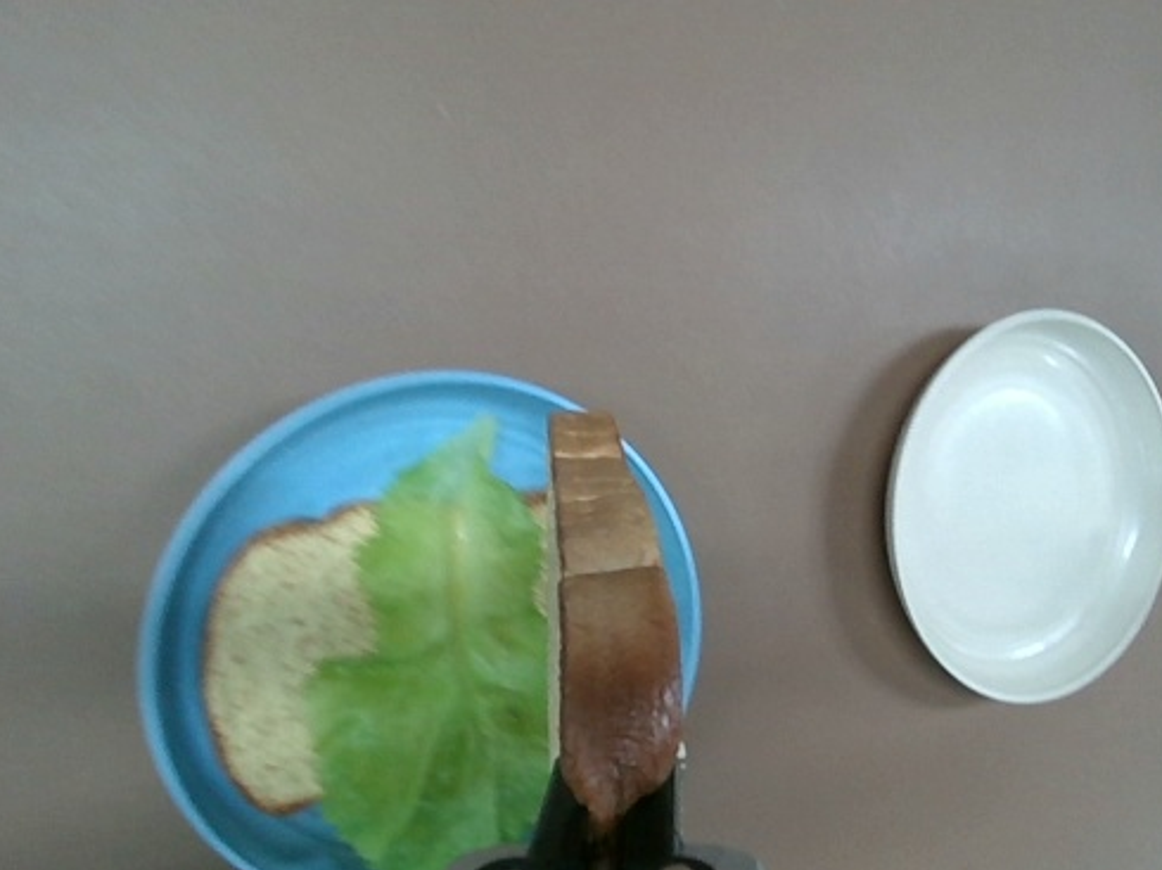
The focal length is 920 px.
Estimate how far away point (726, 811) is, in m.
0.424
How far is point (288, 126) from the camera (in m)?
0.323
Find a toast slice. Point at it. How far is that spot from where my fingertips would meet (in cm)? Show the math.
Where the fingertips would meet: pixel (613, 810), depth ≈ 16.4 cm
Toast slice: pixel (288, 653), depth ≈ 31.9 cm
Ahead = object depth - fingertip depth = 31.9 - 16.4 = 15.5 cm
Right of the fingertips ≈ -12.3 cm
Down from the fingertips ≈ 0.4 cm
Distance = sqrt(ahead^2 + right^2 + down^2) = sqrt(15.5^2 + (-12.3)^2 + 0.4^2) = 19.8 cm
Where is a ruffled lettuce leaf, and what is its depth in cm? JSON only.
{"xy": [447, 653], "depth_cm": 33.7}
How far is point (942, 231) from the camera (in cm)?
45.8
